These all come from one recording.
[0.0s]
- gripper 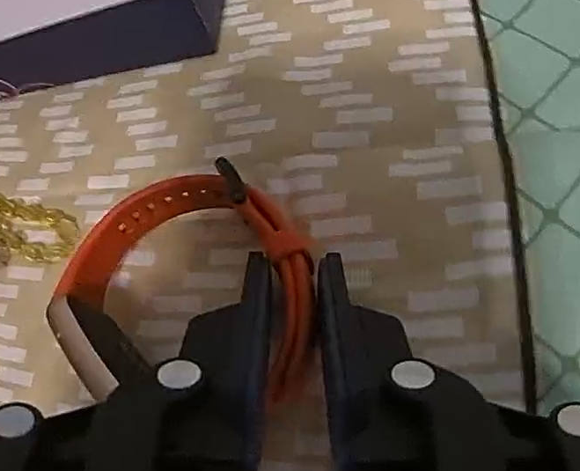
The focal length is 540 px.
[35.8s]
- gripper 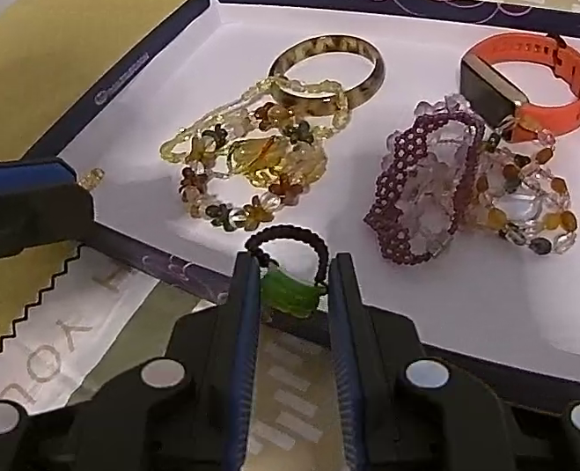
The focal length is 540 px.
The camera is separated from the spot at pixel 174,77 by 31.3 centimeters.
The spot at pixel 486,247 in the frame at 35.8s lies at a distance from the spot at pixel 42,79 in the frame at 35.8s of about 32.9 centimeters.
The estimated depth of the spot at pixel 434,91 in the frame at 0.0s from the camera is 15.1 centimeters.
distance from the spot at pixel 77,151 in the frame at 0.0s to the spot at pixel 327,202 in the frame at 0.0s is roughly 9.7 centimeters
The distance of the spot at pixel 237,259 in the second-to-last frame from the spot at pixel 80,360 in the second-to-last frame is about 5.1 centimeters.
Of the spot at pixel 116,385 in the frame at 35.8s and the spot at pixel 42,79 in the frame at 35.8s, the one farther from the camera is the spot at pixel 42,79 in the frame at 35.8s.
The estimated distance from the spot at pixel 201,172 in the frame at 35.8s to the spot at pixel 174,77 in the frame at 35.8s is 9.7 centimeters.
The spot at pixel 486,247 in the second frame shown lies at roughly 19.7 centimeters from the camera.
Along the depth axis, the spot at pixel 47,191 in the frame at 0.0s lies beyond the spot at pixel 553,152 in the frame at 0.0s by 4.9 centimeters.
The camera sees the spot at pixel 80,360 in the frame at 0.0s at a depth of 11.4 centimeters.
